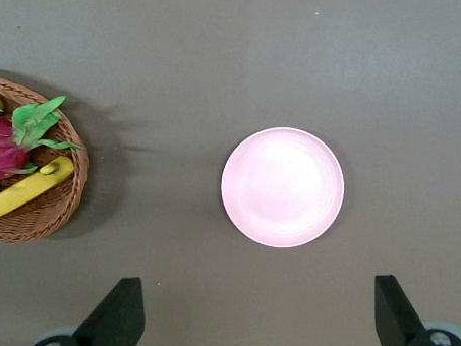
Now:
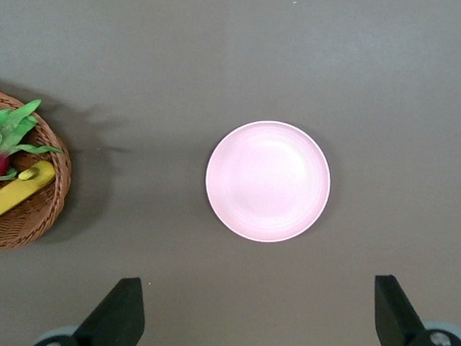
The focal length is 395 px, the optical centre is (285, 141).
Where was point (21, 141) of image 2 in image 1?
[43, 136]
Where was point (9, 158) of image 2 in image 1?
[29, 152]
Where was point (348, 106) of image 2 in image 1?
[364, 116]
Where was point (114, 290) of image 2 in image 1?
on the gripper
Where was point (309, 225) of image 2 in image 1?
[321, 232]
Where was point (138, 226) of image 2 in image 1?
[151, 226]
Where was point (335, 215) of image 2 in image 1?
[346, 223]
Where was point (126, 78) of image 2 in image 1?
[148, 79]
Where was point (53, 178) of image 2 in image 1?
[71, 174]
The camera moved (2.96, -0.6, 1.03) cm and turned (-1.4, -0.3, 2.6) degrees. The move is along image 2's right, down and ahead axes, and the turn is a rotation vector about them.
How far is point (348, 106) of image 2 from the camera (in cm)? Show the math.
Match in image 1: (364, 116)
Lens distortion: small
Without the rotation = (364, 116) rotated by (1.4, 0.3, -2.6) degrees = (365, 103)
Parallax in x = 365 - 348 = 17 px
Pixels from centre = 365 - 285 = 80 px
Depth = (focal length · move right - pixels from centre · move ahead) / parallax = (395 · 2.96 - 80 · 1.03) / 17 = (1169.2 - 82.4) / 17 = 1086.8 / 17 = 63.9 cm
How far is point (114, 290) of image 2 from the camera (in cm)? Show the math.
Match in image 1: it moves with the camera, so can't triangulate
Depth ≈ 13.6 cm
